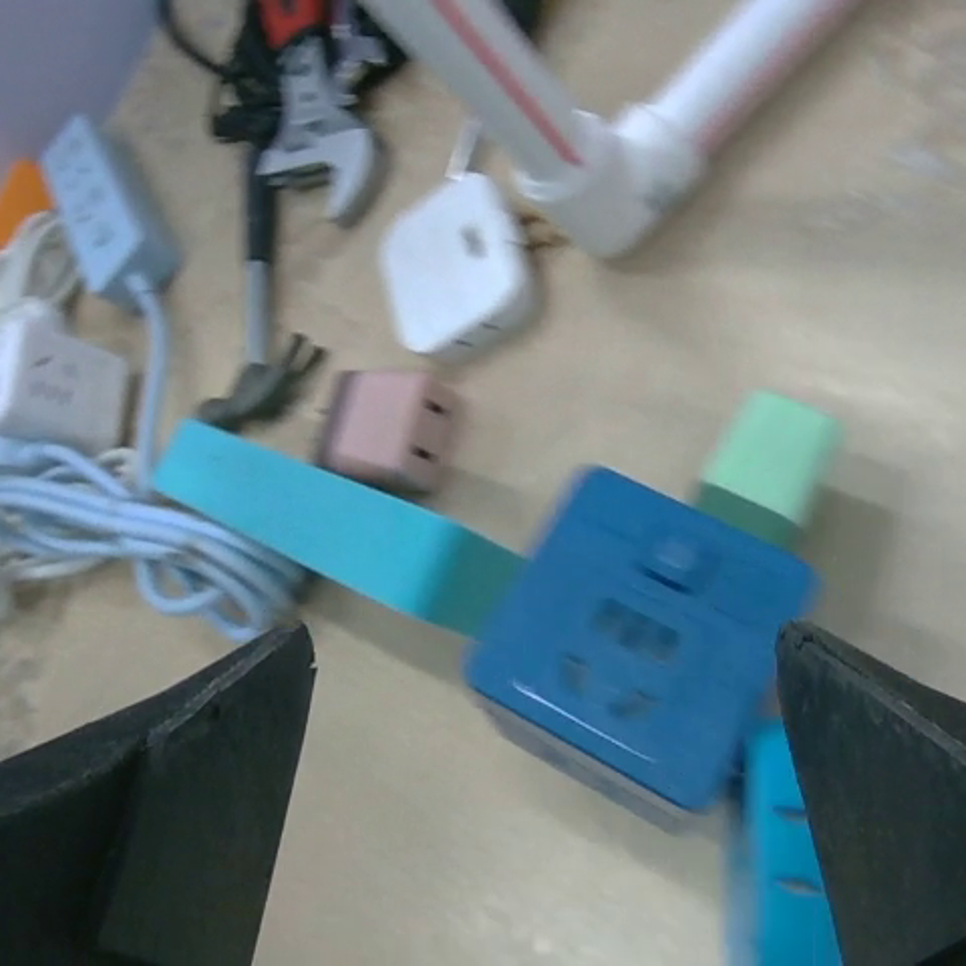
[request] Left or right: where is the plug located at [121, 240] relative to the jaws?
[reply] left
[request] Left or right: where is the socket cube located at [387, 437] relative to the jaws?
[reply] left
